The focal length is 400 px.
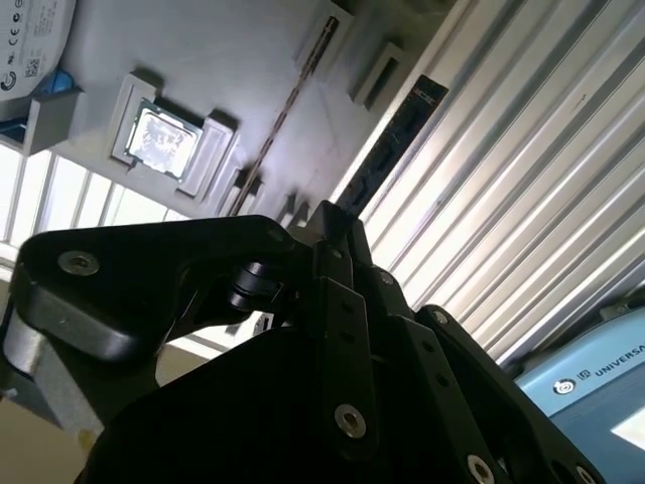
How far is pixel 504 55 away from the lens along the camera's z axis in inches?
8.97

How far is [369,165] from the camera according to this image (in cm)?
14.6

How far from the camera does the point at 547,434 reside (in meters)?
0.082

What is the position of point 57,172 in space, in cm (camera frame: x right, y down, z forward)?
(-17.5, -4.5, 26.2)

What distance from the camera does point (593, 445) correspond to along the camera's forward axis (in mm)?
357

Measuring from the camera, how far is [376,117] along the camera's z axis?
23.8 cm

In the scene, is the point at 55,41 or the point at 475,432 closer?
the point at 475,432

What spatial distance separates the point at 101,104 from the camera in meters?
0.232

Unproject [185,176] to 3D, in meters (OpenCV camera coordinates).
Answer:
(-0.084, -0.040, 0.245)

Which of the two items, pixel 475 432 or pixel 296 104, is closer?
pixel 475 432

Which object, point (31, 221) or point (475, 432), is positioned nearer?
point (475, 432)

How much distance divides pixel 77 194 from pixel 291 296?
22.9 cm

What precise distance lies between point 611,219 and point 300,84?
9.27 inches

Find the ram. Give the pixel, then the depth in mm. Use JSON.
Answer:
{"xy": [393, 141], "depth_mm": 139}

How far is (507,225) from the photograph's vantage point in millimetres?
282

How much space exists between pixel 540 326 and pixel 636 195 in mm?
123

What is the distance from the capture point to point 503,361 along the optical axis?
1.143 feet

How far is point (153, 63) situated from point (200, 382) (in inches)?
8.28
